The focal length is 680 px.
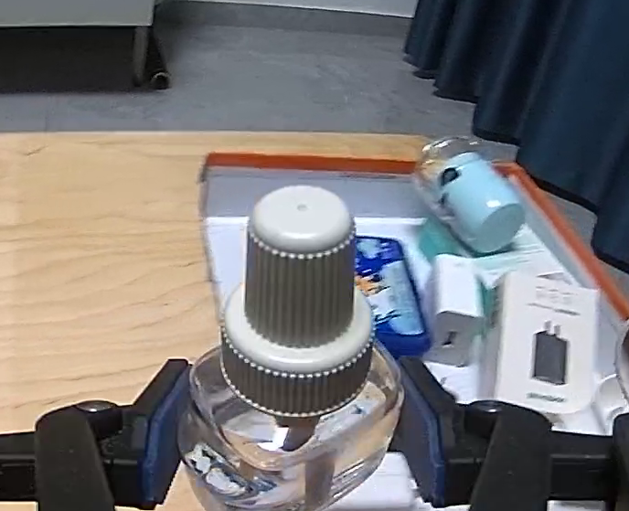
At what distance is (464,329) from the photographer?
0.365m

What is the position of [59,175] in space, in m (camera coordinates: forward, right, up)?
(0.454, -0.178, 0.055)

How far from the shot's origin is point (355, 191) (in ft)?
1.503

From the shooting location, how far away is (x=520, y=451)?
3.56 inches

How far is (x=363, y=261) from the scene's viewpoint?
38.7 centimetres

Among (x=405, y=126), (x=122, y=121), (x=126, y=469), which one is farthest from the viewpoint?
(x=405, y=126)

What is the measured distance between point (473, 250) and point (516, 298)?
0.068m

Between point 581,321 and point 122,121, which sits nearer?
point 581,321

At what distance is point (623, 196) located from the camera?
3.794 ft

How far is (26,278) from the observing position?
0.371 metres

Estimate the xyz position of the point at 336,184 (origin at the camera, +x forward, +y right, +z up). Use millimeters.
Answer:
(452, 15, 47)

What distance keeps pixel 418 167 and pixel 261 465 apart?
1.093ft

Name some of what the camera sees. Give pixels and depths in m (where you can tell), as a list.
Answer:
- clear glass refill bottle (288, 441)
- blue tin (394, 295): 0.369 m
- white charger box (549, 345): 0.346 m
- orange-rimmed tray (572, 236): 0.430 m
- pale blue cylinder (472, 204): 0.402 m
- white plug adapter (458, 318): 0.360 m

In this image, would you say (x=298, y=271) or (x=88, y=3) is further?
(x=88, y=3)

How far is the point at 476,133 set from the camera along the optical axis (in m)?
1.505

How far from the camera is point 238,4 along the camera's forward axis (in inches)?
66.79

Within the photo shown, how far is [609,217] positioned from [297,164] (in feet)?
3.095

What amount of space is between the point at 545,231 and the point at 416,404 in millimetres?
353
